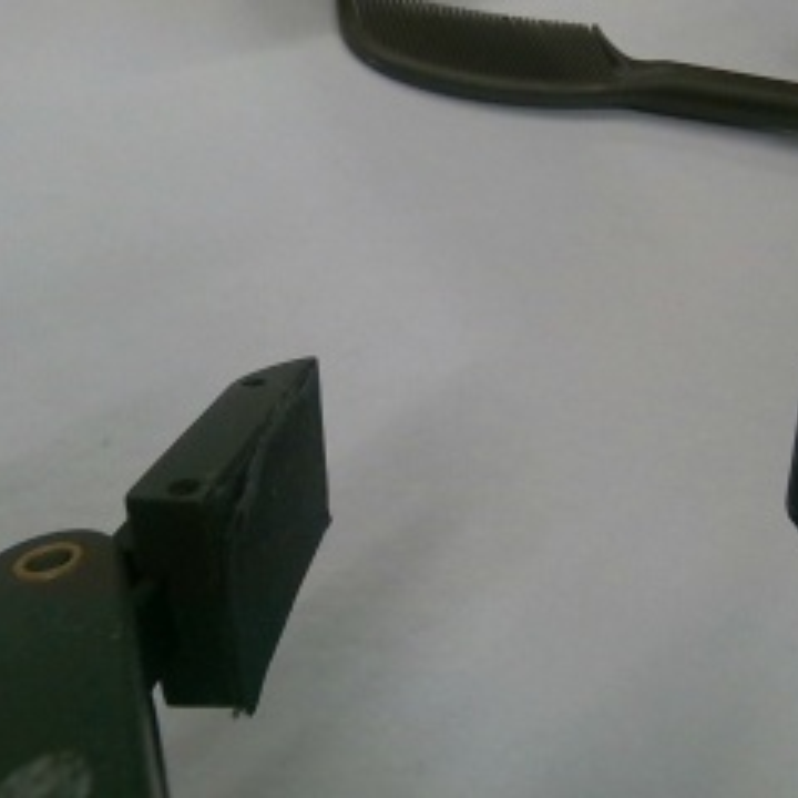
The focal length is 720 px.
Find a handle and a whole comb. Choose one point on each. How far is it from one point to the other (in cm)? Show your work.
Handle: pixel (679, 91), depth ~ 27.8 cm
Whole comb: pixel (467, 54), depth ~ 25.0 cm
Difference across the image ~ 8.2 cm
Depth difference = 27.8 - 25.0 = 2.8 cm
Distance = sqrt(difference across the image**2 + depth difference**2) = sqrt(8.2**2 + 2.8**2) = 8.7 cm
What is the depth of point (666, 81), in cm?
27.6
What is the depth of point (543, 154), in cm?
24.5
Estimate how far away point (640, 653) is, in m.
0.161
